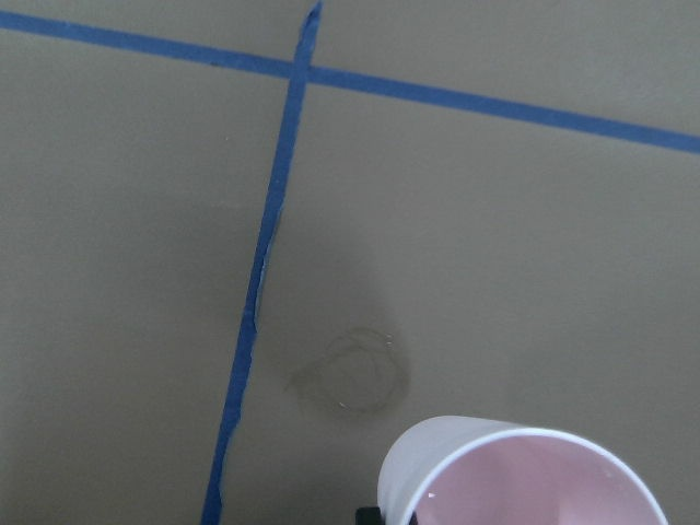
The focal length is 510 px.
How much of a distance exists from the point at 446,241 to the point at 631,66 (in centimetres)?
14.6

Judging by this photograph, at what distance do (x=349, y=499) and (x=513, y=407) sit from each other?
0.101 metres

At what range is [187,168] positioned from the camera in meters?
0.284

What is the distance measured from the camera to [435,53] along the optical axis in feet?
0.947

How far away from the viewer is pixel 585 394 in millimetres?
277

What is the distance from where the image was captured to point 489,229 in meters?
0.282

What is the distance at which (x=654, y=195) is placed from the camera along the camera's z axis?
28.4 centimetres

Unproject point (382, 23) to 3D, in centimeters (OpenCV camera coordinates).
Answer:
(1.8, -13.8, 28.9)

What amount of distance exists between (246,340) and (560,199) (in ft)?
0.625

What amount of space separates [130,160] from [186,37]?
0.251 feet

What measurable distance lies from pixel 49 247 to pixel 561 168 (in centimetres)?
28.8

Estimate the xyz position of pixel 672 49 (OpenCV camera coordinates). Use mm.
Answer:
(184, -123, 289)

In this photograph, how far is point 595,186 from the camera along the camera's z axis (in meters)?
0.284

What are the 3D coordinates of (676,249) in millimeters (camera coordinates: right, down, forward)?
(181, -9, 282)

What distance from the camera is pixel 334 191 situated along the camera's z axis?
0.283 m

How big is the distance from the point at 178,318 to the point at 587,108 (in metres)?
0.257

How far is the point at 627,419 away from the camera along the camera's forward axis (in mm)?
276

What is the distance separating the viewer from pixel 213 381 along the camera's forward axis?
277 mm
